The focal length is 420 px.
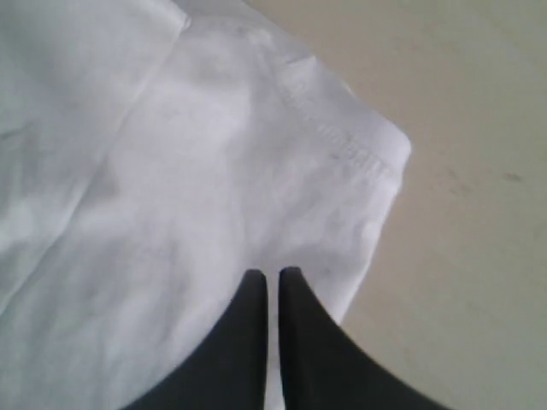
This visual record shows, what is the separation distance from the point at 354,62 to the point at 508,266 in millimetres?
131

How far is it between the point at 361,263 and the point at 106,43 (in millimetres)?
171

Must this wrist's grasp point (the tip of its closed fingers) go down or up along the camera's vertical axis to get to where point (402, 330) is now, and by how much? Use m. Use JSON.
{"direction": "down", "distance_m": 0.035}

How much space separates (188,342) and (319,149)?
11.4 cm

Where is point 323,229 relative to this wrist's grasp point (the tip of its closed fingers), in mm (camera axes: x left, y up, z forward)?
(-24, 13, 92)

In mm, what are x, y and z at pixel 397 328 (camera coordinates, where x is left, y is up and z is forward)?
(-61, -68, 206)

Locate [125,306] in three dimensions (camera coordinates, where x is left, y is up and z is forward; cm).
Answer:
(6.9, -5.5, 20.0)

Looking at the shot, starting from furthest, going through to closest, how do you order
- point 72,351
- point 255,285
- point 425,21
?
point 425,21 → point 72,351 → point 255,285

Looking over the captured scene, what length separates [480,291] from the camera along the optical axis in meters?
0.212

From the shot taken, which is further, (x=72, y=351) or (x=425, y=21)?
(x=425, y=21)

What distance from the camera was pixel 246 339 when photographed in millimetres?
81

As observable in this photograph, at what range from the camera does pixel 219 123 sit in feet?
0.709

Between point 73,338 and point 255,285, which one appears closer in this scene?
point 255,285

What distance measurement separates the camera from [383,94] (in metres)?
0.225

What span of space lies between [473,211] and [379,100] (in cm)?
7.5

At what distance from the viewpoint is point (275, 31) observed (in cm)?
22.6

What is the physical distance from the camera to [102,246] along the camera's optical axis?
20.3cm

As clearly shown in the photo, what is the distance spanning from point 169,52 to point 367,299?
0.527 ft

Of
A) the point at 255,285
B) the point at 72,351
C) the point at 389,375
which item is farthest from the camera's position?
the point at 72,351

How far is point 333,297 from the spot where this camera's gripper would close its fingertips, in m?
0.092

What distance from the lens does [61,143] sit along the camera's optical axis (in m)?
0.209

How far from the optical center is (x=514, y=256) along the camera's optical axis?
216 millimetres

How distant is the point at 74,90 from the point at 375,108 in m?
0.154

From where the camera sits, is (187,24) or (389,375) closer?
(389,375)

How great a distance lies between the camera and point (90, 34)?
21.8 centimetres

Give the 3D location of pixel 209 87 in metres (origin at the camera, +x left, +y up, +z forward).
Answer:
(0.032, 0.053, 0.219)

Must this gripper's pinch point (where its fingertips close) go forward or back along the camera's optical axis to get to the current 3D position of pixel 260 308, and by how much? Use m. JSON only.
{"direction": "back", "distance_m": 0.026}
